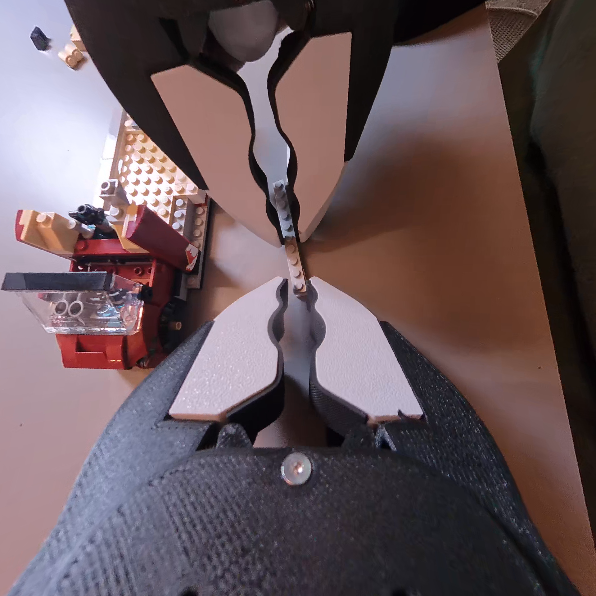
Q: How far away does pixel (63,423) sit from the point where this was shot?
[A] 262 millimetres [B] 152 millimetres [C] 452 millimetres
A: B
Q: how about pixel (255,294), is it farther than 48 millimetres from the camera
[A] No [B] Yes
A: B
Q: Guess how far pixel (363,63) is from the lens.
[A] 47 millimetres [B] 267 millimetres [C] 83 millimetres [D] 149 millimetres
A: C
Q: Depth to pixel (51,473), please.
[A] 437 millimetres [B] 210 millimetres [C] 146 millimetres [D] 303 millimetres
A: C
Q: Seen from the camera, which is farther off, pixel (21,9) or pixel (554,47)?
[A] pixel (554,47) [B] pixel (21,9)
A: B
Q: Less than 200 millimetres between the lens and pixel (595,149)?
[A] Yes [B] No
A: A
